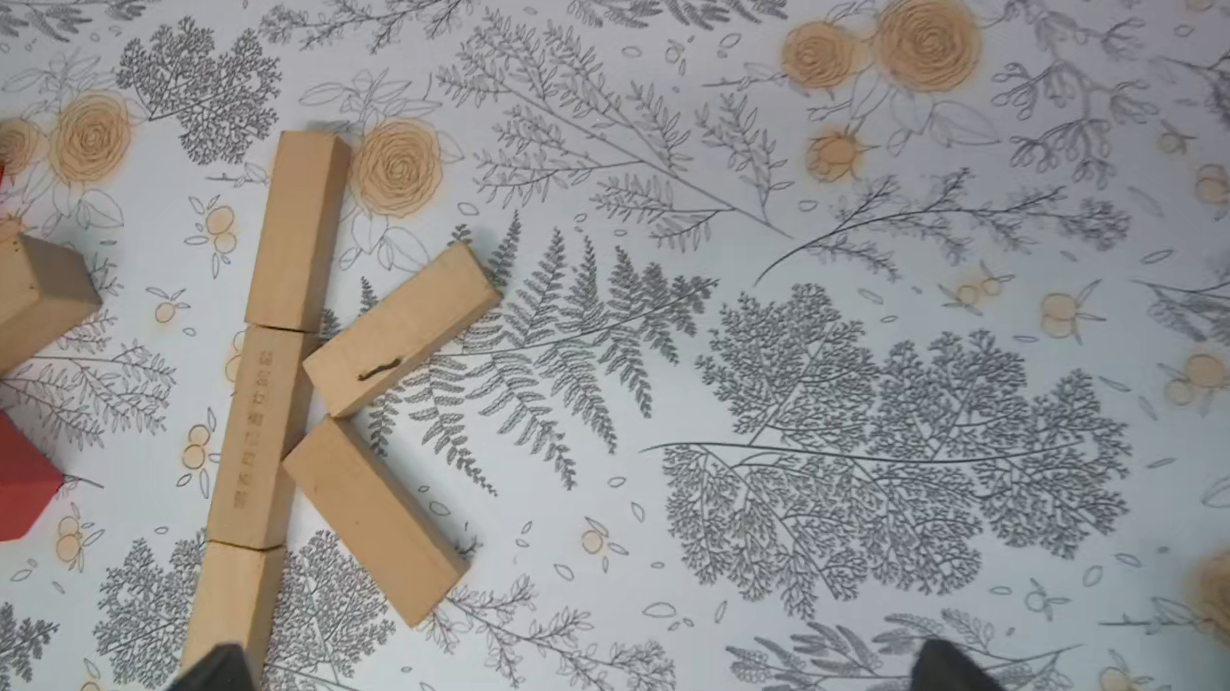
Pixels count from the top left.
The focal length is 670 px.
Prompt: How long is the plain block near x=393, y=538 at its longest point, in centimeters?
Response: Approx. 7.5 centimeters.

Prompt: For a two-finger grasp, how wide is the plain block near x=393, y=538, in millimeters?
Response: Approx. 29 millimeters.

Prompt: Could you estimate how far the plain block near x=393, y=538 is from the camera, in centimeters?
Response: Approx. 24.2 centimeters.

